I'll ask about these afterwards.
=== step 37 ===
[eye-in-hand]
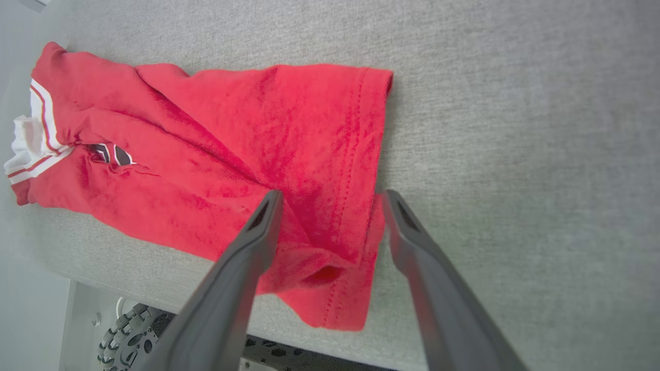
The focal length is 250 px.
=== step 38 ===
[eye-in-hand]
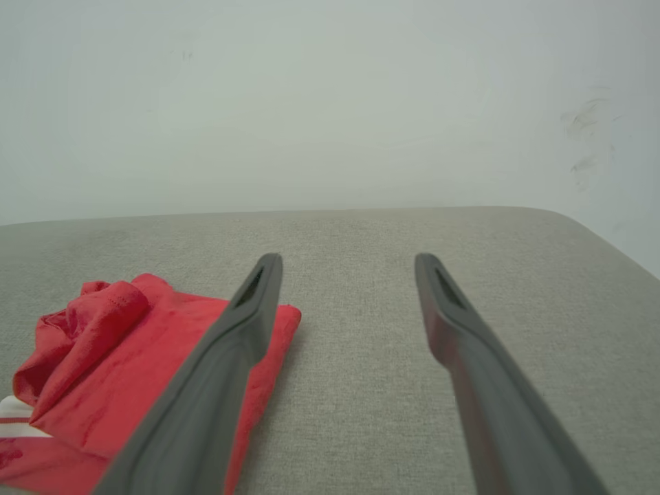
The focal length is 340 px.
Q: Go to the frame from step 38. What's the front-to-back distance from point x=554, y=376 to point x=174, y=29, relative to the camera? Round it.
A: 36 cm
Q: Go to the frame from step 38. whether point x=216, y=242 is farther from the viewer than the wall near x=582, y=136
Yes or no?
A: no
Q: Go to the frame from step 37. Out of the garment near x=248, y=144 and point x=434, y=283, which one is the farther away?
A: the garment near x=248, y=144
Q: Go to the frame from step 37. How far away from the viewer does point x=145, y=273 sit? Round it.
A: 22 cm
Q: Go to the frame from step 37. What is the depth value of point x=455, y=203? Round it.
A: 12 cm
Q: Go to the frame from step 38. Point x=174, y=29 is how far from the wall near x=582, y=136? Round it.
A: 79 cm
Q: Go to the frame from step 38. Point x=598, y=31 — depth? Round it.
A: 53 cm
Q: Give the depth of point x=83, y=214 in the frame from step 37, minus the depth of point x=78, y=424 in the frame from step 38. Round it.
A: 4 cm
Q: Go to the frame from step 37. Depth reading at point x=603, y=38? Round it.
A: 10 cm
